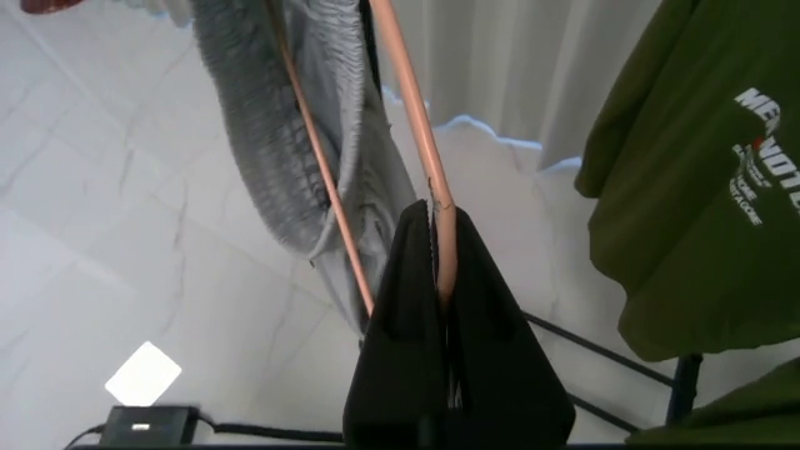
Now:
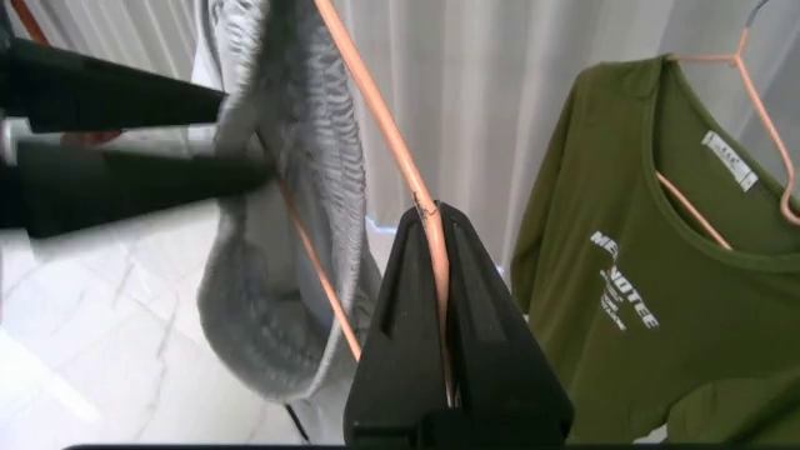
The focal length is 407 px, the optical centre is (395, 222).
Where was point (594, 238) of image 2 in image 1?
[742, 98]
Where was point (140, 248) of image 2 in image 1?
[137, 131]
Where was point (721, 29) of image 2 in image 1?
out of view
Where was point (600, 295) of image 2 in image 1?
[729, 178]
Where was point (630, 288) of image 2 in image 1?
[791, 169]
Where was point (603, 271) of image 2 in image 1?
[738, 147]
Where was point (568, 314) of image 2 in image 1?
[660, 201]
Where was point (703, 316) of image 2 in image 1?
out of view
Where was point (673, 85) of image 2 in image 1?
out of view
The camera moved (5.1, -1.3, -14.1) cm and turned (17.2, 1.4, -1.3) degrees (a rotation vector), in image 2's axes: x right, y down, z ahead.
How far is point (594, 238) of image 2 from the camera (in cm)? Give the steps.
Match in image 1: (742, 98)
Lens distortion: too large to triangulate
Depth ≈ 55.5 cm
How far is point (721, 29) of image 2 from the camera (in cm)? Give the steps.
Match in image 1: out of view, so can't triangulate
Depth ≈ 77.3 cm
